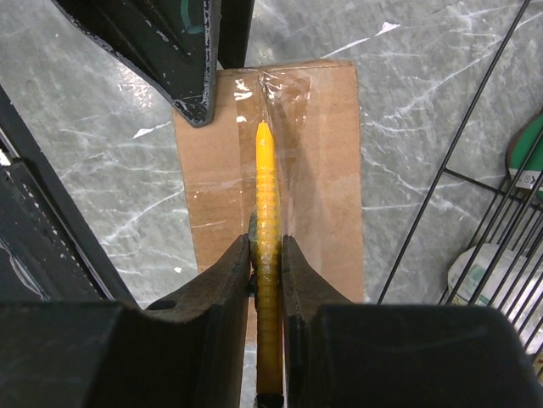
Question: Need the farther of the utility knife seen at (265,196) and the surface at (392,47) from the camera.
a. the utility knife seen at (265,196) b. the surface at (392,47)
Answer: b

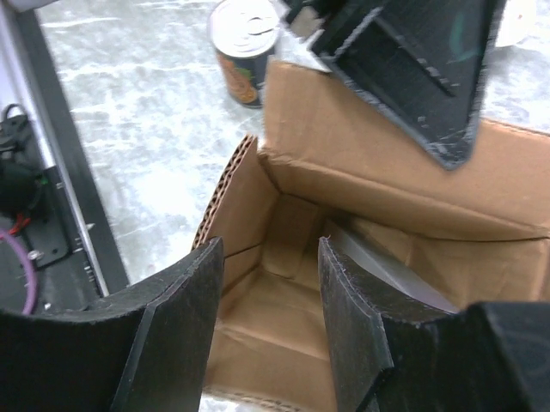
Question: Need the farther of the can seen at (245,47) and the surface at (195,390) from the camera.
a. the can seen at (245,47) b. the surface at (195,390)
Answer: a

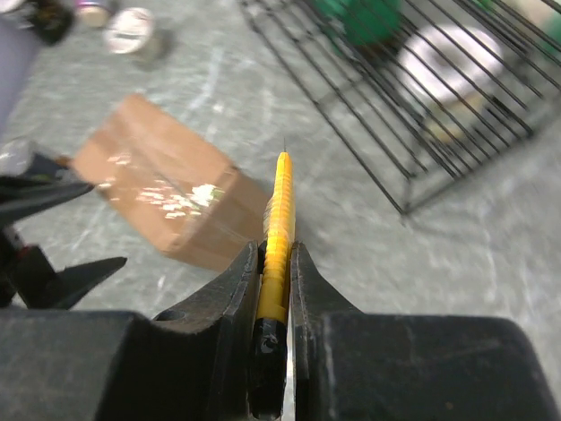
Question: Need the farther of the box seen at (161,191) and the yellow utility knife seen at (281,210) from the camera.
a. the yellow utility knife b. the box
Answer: b

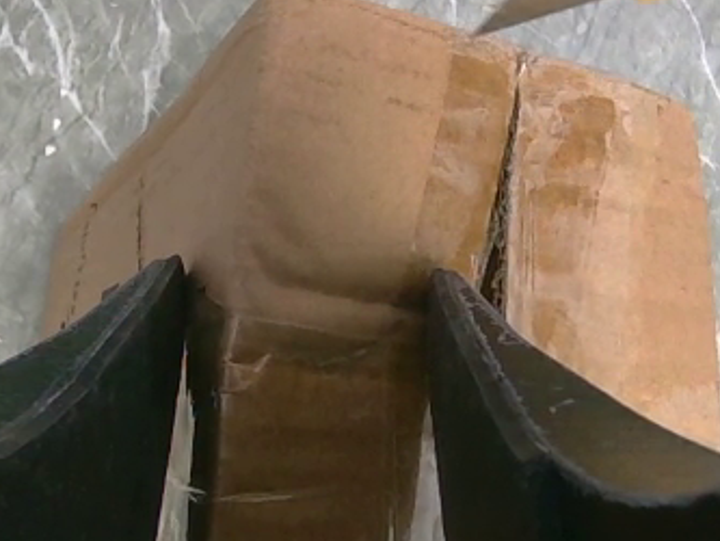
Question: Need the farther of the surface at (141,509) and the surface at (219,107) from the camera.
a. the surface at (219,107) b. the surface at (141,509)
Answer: a

